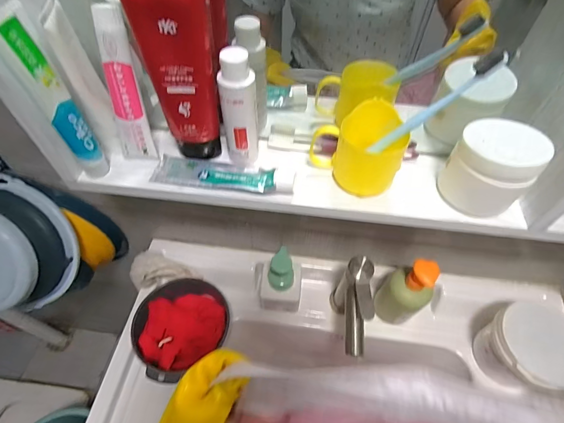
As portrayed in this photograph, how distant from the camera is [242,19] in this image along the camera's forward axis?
1.147 feet

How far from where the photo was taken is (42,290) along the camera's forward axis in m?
0.57

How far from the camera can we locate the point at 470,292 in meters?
0.65

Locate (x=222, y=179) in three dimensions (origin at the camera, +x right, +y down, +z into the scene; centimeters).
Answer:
(-6.7, -3.6, 37.4)

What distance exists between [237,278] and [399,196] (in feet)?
1.29

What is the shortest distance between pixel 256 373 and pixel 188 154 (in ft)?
0.86

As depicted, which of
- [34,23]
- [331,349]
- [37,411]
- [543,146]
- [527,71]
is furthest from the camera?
[37,411]

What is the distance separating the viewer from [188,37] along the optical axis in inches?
11.74

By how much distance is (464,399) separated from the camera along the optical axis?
0.30 m

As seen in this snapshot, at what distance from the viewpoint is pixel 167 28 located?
0.949ft

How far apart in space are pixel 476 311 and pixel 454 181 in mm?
413

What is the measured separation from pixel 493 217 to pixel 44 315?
5.167 ft

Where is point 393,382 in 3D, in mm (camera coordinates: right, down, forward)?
(108, 165, 318)

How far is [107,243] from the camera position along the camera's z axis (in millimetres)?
687

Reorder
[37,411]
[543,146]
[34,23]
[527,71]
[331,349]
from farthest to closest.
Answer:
[37,411] > [331,349] > [527,71] > [543,146] > [34,23]

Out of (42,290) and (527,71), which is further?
(42,290)

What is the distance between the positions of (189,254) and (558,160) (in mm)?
597

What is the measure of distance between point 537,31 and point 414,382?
40.5 centimetres

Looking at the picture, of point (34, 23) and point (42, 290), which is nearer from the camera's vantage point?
point (34, 23)

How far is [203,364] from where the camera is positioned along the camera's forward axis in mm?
332

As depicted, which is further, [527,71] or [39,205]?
[39,205]

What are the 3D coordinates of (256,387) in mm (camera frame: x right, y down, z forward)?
(-25, 176, 329)

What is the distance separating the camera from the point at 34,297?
0.57 metres
